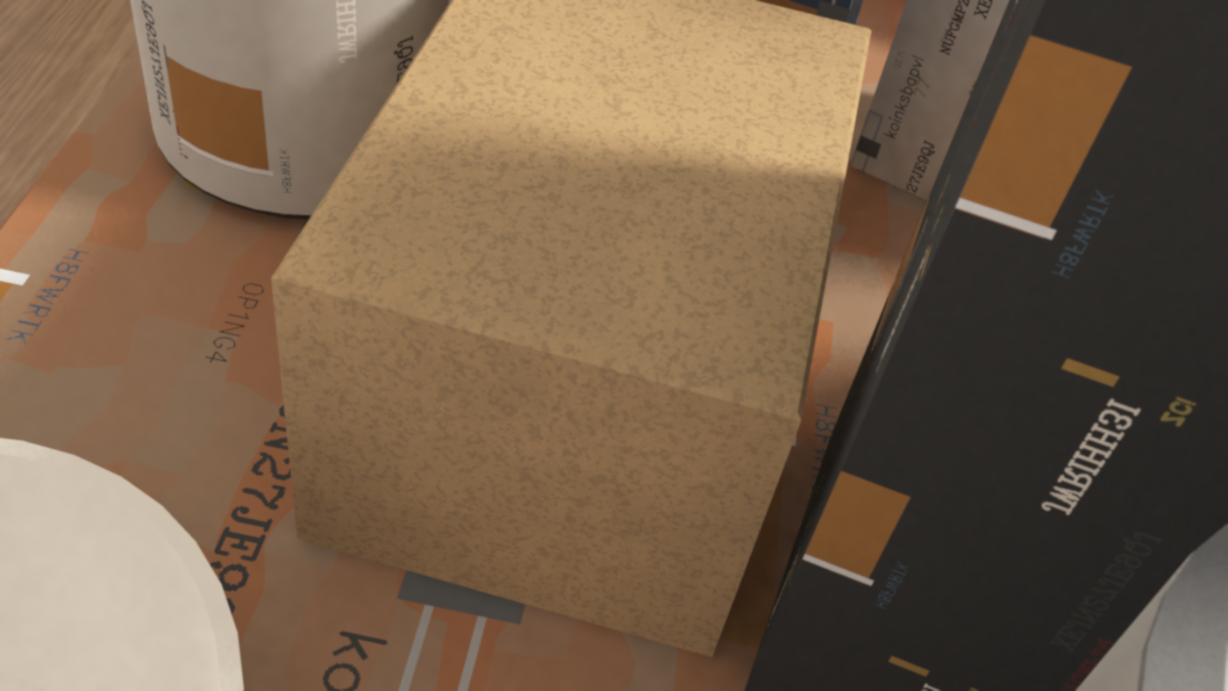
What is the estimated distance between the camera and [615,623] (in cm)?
21.9

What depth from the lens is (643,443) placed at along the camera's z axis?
0.18 metres

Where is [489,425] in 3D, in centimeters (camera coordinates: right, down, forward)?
(-1.9, 1.2, 18.8)

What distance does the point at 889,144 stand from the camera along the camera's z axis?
1.024ft

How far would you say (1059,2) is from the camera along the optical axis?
0.11m

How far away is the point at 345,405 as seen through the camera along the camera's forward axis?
19.4cm

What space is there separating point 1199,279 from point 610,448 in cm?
8.7

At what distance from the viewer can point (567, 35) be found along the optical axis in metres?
0.23

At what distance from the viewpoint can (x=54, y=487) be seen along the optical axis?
19.2cm

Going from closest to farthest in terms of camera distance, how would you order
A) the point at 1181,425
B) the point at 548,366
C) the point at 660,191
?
1. the point at 1181,425
2. the point at 548,366
3. the point at 660,191

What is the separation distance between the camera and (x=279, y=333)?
18.5 centimetres

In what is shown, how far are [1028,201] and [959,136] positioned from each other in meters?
0.06

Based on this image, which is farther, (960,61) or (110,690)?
(960,61)

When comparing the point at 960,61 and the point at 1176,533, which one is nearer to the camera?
the point at 1176,533

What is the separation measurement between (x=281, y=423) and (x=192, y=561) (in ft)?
0.21

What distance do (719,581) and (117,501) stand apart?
3.74 inches

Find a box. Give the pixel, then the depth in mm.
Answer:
(573, 302), 180 mm

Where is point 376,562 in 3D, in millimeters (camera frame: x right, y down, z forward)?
(-43, 39, 225)
